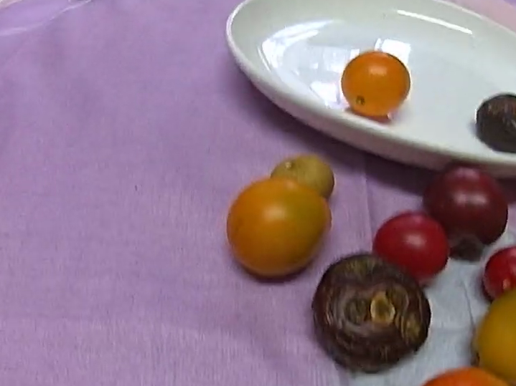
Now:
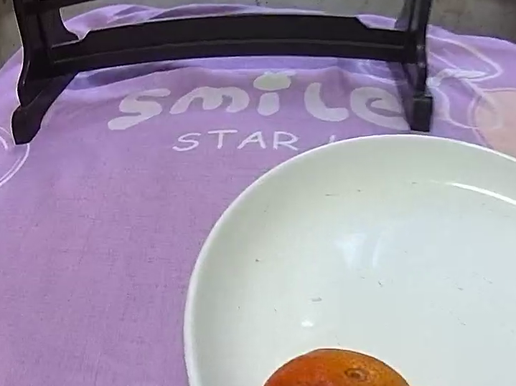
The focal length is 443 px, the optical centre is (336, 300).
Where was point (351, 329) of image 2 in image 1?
[332, 63]
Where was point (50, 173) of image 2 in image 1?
[114, 2]
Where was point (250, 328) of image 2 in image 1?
[264, 50]
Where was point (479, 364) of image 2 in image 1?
[423, 90]
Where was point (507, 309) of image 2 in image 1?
[446, 75]
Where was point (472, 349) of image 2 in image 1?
[418, 84]
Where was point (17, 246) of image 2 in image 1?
[88, 31]
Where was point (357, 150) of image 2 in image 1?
out of view
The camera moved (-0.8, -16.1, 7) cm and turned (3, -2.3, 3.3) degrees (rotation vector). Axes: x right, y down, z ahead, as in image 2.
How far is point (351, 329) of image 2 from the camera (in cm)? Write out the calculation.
In image 1: (332, 63)
Lens distortion: too large to triangulate
Depth ≈ 20.8 cm
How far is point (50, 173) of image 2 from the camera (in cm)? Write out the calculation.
In image 1: (114, 2)
Lens distortion: too large to triangulate
Depth ≈ 25.7 cm
